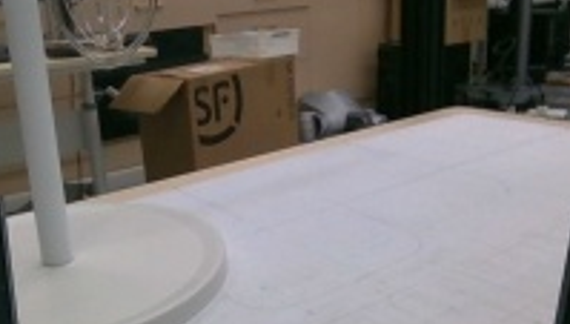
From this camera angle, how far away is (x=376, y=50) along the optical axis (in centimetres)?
356.7

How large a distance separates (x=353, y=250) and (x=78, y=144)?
183.6 cm

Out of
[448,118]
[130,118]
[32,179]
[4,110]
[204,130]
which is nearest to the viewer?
[32,179]

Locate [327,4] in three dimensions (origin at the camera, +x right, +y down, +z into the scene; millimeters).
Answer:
(213, -812, 3305)

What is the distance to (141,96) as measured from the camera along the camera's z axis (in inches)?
78.52

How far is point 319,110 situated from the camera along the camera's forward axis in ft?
9.40

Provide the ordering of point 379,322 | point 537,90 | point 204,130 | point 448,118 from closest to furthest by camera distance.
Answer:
point 379,322 < point 448,118 < point 204,130 < point 537,90

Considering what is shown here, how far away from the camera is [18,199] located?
2503 millimetres

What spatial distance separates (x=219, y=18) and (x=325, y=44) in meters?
0.66

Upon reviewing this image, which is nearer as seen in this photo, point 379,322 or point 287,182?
point 379,322

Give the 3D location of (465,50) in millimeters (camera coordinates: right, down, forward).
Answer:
(1004, -624, 3654)

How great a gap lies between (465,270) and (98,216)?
259mm

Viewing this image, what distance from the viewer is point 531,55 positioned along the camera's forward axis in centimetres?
392.9

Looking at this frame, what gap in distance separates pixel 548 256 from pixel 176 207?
0.27m

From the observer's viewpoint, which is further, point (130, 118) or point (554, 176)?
point (130, 118)

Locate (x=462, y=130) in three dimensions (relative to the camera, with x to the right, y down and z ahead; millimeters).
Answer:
(190, -33, 698)

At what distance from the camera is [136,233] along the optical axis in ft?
1.39

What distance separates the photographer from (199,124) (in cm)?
198.7

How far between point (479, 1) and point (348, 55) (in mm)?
787

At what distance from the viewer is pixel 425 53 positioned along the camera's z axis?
168.5 cm

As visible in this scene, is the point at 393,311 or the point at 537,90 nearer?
the point at 393,311

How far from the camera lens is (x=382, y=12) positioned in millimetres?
3545

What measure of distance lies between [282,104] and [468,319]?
1.99 meters
